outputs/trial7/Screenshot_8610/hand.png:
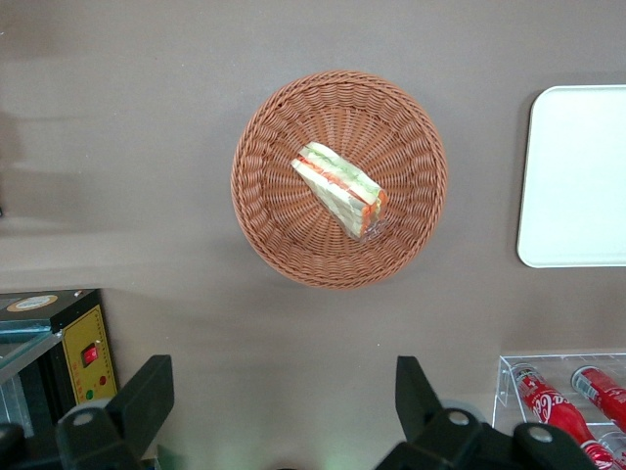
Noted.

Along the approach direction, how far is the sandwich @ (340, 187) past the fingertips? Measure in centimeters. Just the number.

32

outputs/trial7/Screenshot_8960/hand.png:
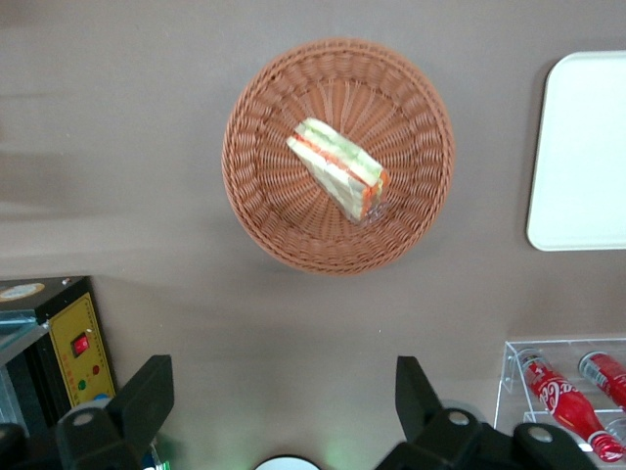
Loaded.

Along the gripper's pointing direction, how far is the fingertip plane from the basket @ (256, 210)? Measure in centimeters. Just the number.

36

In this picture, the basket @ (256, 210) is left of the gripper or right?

left

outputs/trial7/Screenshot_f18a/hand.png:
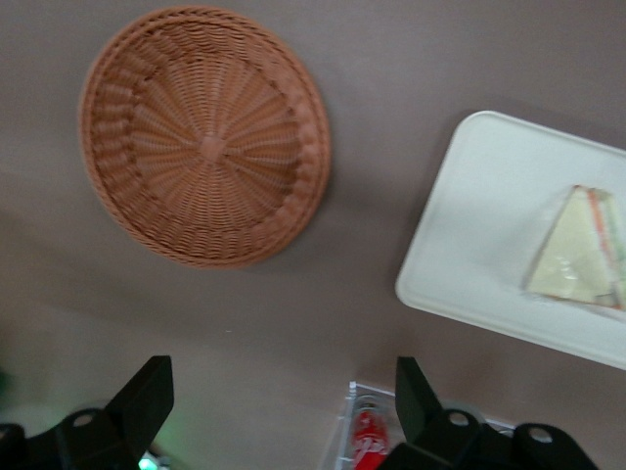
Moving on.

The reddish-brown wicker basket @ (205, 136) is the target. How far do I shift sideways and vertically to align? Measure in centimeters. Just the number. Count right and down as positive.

[-12, -13]

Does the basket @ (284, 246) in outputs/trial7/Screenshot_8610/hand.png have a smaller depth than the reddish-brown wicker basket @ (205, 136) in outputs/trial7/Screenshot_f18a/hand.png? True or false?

false

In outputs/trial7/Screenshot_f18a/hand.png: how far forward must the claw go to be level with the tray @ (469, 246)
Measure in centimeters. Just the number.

33

